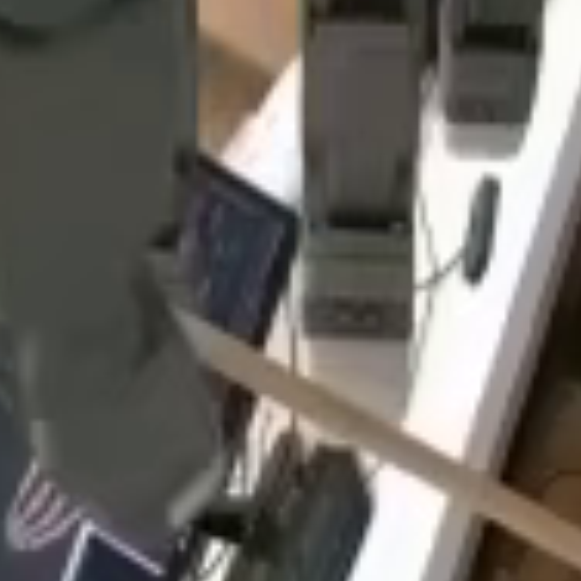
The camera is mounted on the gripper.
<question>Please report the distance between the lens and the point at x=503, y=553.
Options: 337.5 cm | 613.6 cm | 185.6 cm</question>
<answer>185.6 cm</answer>
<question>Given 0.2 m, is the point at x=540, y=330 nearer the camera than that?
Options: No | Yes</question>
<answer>No</answer>
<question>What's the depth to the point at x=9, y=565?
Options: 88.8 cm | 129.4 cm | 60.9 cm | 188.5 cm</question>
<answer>88.8 cm</answer>
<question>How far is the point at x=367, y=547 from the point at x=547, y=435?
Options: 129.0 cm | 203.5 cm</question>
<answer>129.0 cm</answer>
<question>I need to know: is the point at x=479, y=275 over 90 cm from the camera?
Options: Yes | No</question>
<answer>No</answer>
